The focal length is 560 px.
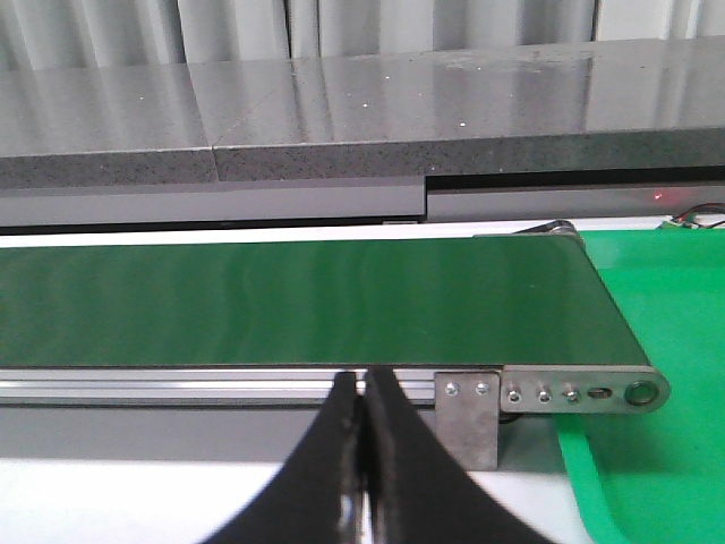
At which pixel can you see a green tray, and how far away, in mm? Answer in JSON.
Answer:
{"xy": [668, 307], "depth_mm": 437}

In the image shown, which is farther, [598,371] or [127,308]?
[127,308]

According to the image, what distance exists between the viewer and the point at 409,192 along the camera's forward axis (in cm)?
59.5

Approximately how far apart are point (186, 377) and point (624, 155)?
1.502 ft

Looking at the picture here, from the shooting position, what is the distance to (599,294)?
34.0cm

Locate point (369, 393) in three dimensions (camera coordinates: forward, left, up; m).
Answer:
(0.100, -0.002, -0.024)

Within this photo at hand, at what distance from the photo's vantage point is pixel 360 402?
9.7 cm

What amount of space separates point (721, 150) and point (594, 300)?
0.315 metres

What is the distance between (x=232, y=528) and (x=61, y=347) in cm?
30.8

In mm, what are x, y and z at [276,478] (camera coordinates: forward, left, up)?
(76, 11, -30)

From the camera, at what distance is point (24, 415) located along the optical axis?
1.250 ft

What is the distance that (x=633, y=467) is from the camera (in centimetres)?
30.8

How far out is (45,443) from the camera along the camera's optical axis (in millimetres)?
356

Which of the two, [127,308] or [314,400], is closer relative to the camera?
[314,400]

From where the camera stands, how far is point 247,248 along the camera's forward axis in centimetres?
42.3

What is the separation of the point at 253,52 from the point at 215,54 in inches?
3.27

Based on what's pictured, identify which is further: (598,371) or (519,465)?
(519,465)

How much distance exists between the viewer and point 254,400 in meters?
0.312
